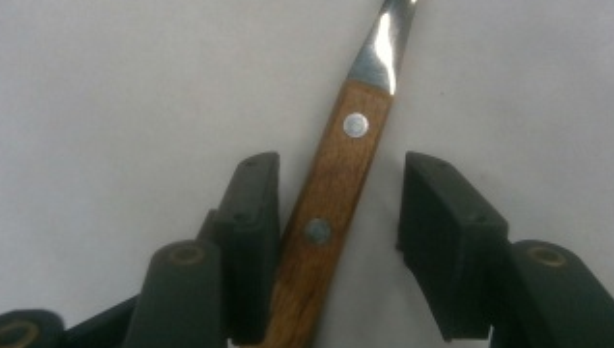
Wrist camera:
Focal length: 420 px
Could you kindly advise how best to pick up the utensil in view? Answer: Please grip it gently but firmly across the sides of its handle, and take care with the metal end, as its tip is out of view.
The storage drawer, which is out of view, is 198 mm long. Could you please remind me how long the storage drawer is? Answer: The storage drawer is 198 mm long.
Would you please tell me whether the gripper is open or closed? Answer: The gripper is open, with a gap between its fingers.
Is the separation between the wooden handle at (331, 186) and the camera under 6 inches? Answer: Yes.
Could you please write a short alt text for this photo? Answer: A metal utensil with a riveted wooden handle lies on a pale surface near dark gripper fingers.
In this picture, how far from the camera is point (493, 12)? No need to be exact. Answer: 5 inches.
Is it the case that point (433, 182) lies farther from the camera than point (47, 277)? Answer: No.
